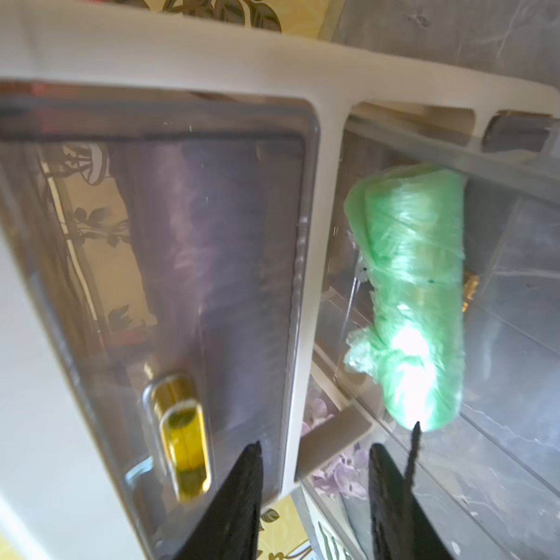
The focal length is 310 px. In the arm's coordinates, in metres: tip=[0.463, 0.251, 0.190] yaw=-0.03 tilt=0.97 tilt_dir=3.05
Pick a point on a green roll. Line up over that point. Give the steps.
Green roll: at (405, 205)
Where the gripper would land: (442, 376)
Error right in the image ≈ -0.022 m
Error up in the image ≈ 0.062 m
Image right, in the arm's axes = (cos(yaw), sin(yaw)) = (cos(-0.03), sin(-0.03)) = (1.000, -0.030)
Image up, in the arm's axes = (-sin(yaw), cos(yaw)) = (0.030, 1.000)
Move = error right × image right + error up × image up = -0.022 × (1.000, -0.030) + 0.062 × (0.030, 1.000) = (-0.020, 0.063) m
New position = tip + move = (0.463, 0.251) + (-0.020, 0.063) = (0.443, 0.314) m
Distance to move = √((-0.020)² + 0.063²) = 0.066 m
Lined up before moving (within 0.02 m)? 0.066 ≥ 0.02, so no
